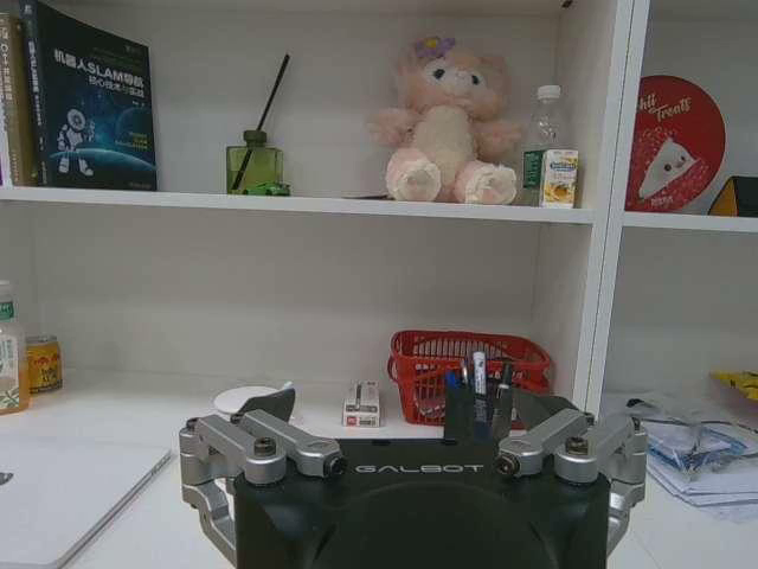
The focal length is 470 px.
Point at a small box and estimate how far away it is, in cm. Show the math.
Pixel: (361, 411)
Edge pixels: (344, 404), (379, 404)
Apparent span = 379 - 344 = 35 px
True span: about 5.7 cm
Depth = focal length * true span / apparent span = 470 * 5.7 / 35 = 76.5 cm
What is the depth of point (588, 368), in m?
0.634
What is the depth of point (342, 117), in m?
0.823
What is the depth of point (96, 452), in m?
0.589
